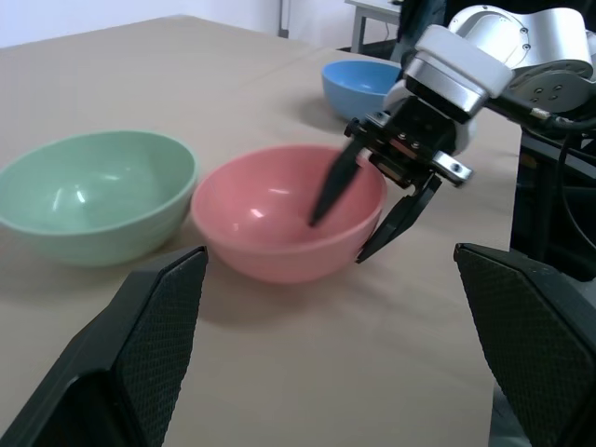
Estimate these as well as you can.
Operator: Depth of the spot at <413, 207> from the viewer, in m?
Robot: 0.234 metres.
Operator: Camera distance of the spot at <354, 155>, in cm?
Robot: 23.6 centimetres.
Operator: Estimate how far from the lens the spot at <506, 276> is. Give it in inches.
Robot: 3.1 inches.
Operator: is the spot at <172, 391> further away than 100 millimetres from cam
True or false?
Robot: False.
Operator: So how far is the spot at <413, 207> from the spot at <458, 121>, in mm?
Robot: 57 millimetres.
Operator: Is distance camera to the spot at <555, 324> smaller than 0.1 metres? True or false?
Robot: True.
